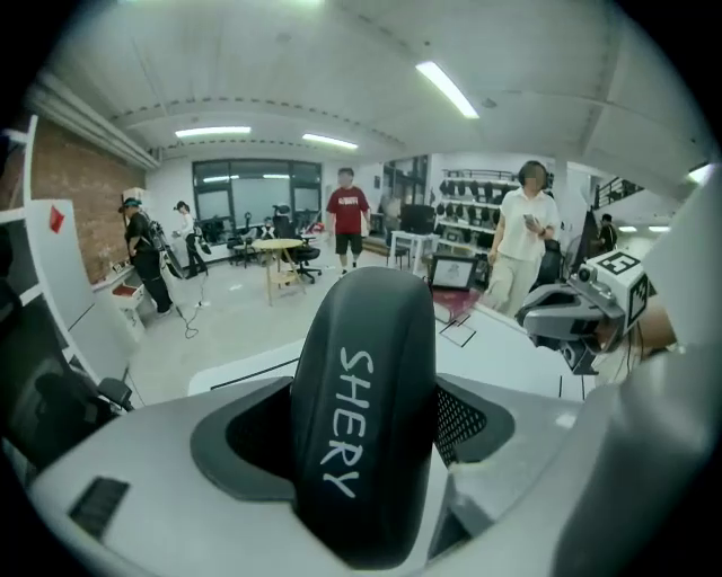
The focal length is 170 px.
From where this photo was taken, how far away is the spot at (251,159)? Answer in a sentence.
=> I'd say 325 cm.
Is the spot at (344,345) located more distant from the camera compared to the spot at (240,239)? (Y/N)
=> N.
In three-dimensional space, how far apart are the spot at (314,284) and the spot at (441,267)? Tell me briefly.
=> 226 cm or so.
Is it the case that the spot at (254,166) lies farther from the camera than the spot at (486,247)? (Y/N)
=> Y.
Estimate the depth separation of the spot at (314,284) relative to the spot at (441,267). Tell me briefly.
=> Roughly 206 cm.
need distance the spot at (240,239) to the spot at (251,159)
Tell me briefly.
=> Roughly 218 cm in a straight line.
